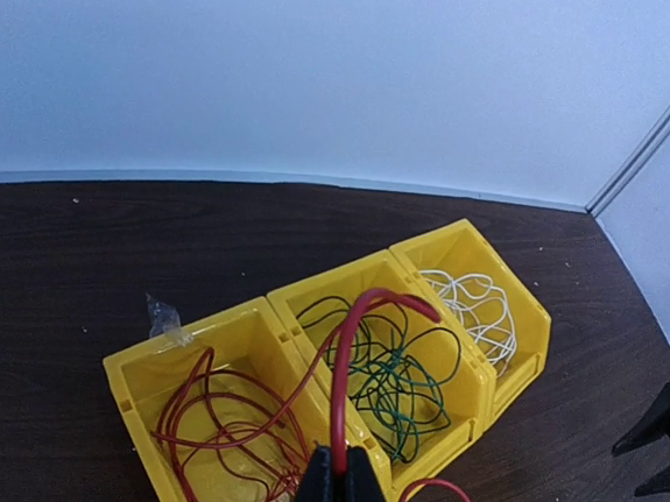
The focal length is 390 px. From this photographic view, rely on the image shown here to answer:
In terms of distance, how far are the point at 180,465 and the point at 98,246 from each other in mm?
221

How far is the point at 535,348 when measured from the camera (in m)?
0.358

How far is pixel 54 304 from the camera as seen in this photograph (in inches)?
11.20

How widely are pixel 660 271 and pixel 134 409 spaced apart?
0.877 m

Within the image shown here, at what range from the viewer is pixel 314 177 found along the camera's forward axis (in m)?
0.503

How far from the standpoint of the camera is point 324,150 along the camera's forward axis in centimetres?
48.7

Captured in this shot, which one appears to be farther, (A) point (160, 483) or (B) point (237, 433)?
(B) point (237, 433)

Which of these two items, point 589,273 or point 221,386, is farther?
point 589,273

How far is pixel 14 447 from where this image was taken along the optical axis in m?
0.201

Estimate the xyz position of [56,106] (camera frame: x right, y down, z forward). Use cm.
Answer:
(-30.0, -15.8, 33.1)

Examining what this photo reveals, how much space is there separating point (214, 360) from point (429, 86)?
1.267ft

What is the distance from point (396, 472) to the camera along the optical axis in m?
0.256

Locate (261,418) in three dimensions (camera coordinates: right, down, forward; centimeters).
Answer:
(-5.8, 13.2, 28.5)

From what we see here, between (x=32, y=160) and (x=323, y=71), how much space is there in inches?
14.27

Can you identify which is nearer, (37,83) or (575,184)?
(37,83)

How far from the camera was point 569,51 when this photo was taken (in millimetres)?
426

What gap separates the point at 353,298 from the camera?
0.329 m
